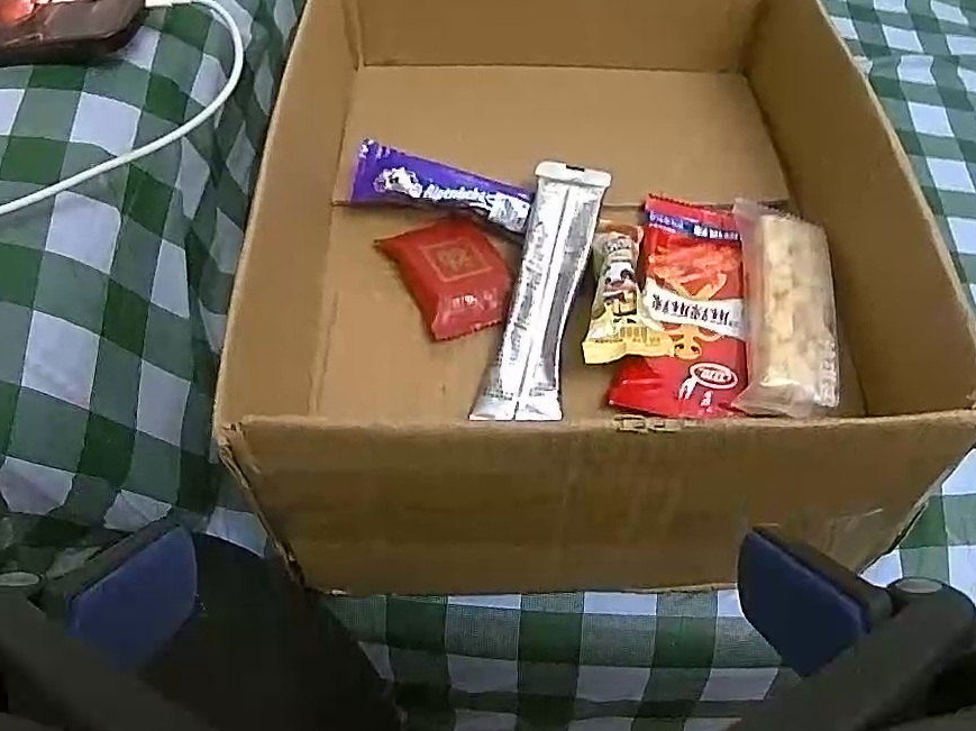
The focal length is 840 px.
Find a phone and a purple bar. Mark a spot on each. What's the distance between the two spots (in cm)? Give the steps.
Phone: at (55, 16), depth: about 34.7 cm
Purple bar: at (392, 177), depth: about 41.9 cm
Offset across the image: about 17.6 cm
Depth offset = 41.9 - 34.7 = 7.2 cm
Total distance = sqrt(offset across the image^2 + depth offset^2) = sqrt(17.6^2 + 7.2^2) = 19.0 cm
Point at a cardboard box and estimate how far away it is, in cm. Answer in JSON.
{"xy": [685, 66], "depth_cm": 52.3}
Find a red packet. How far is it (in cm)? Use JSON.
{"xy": [454, 274], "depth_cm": 40.8}
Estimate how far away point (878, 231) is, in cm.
35.1
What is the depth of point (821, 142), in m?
0.414
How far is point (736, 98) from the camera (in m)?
0.507
